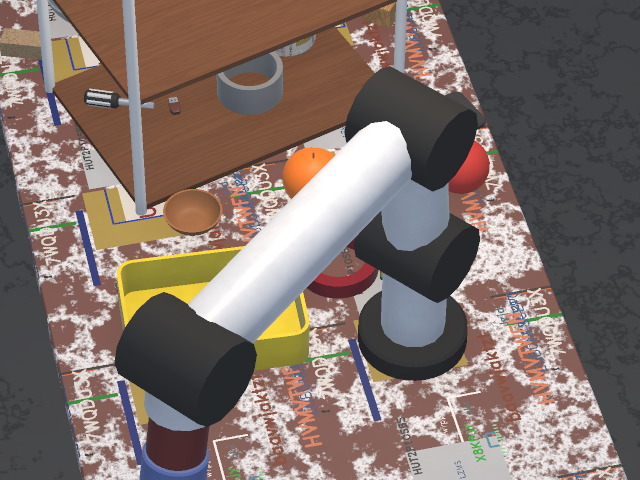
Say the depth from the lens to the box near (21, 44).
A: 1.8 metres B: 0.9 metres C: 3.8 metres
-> C
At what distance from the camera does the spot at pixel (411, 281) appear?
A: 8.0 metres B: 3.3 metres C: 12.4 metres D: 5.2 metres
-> B
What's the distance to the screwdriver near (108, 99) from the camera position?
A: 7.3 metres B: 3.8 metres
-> B
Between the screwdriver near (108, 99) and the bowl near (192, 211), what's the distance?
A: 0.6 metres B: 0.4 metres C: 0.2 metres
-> C
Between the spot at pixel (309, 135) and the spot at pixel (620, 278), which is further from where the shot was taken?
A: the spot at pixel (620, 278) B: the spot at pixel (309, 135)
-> A
